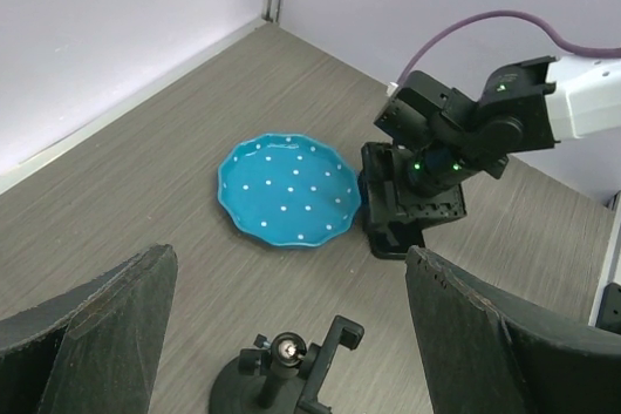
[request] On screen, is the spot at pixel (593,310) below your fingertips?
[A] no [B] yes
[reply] B
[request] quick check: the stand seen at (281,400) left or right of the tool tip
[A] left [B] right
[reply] A
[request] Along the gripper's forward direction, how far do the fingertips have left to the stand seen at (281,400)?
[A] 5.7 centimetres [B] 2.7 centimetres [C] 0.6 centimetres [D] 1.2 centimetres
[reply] A
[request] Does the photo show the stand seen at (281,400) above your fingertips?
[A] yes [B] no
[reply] B
